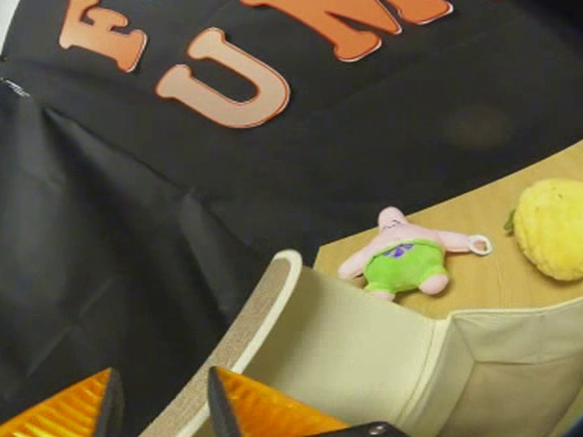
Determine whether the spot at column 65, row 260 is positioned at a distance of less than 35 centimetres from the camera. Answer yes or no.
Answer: no
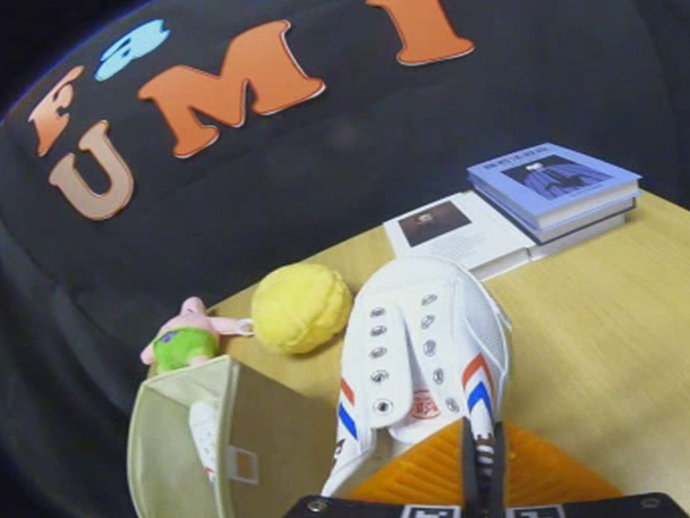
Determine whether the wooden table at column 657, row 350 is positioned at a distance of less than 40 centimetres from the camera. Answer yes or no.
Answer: yes
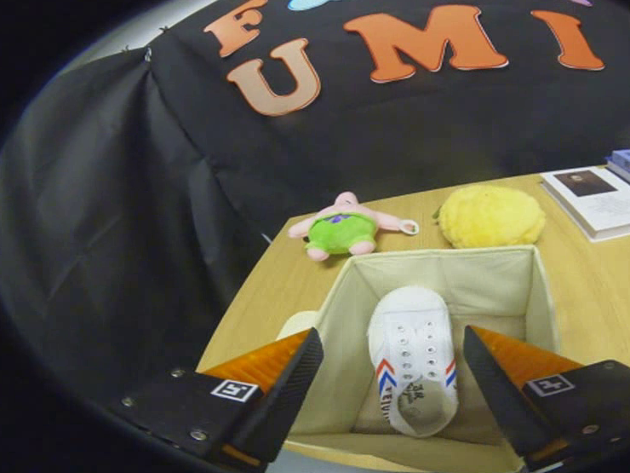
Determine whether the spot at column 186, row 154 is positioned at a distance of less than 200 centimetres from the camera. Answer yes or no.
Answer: yes
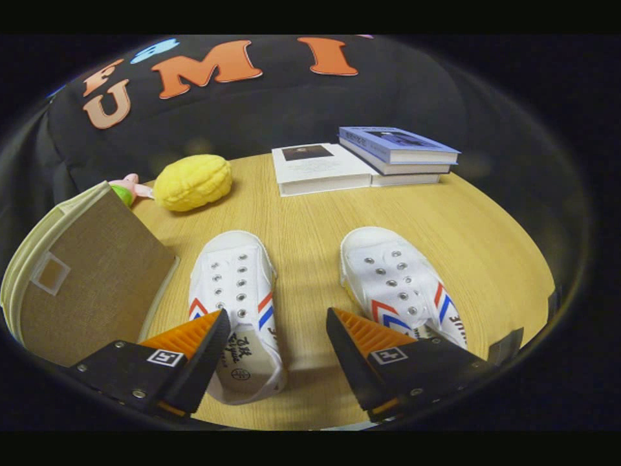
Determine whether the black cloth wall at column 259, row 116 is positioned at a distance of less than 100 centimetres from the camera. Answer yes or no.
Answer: yes
